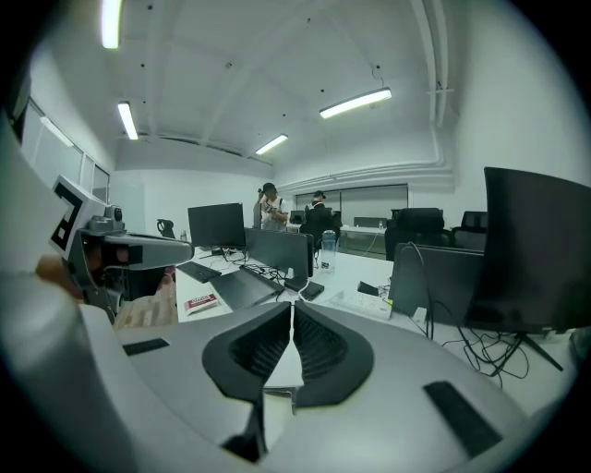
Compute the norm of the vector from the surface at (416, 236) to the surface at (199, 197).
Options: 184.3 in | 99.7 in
184.3 in
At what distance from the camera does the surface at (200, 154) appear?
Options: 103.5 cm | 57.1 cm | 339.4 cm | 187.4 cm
339.4 cm
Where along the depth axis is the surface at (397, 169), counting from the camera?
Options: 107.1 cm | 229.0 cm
229.0 cm
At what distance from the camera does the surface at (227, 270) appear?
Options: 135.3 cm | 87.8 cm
87.8 cm
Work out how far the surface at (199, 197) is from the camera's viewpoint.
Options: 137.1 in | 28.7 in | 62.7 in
137.1 in
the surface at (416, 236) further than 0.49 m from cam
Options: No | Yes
Yes
